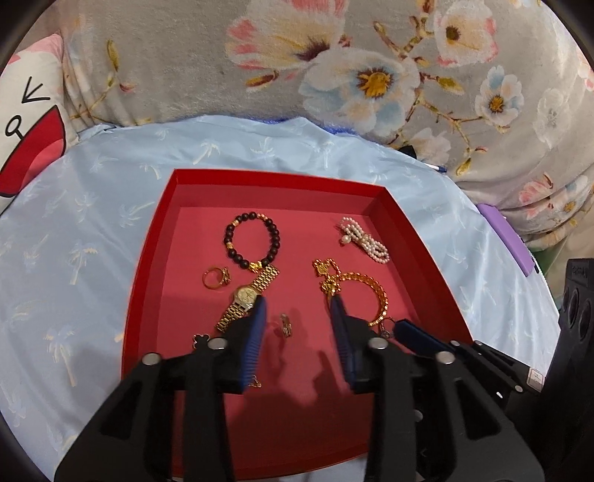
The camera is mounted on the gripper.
Need depth of pixel (353, 128) from the camera. Tell me briefly. The depth is 16.3 inches.
What's the straight distance from pixel (374, 237) over to pixel (421, 190)? Tell me briefly. 6.9 inches
Estimate, in the real 3D scene, the distance from pixel (342, 423) to pixel (396, 129). Tell me briefly. It comes to 19.9 inches.
At what distance from the camera does pixel (342, 423) appear? Tell me briefly. That's 4.9 inches.
For pixel (454, 149) and pixel (421, 190), which is farther from the camera? Tell me briefly. I'd go with pixel (454, 149).
How far from pixel (323, 58) is pixel (353, 128)? Tell me briefly. It's about 6.4 inches.
how far away is pixel (374, 237) from the camera in this shot
Tell me briefly. Around 10.5 inches.
Is the distance from the camera to pixel (396, 129) greater than the distance to pixel (323, 58)? Answer yes or no. Yes
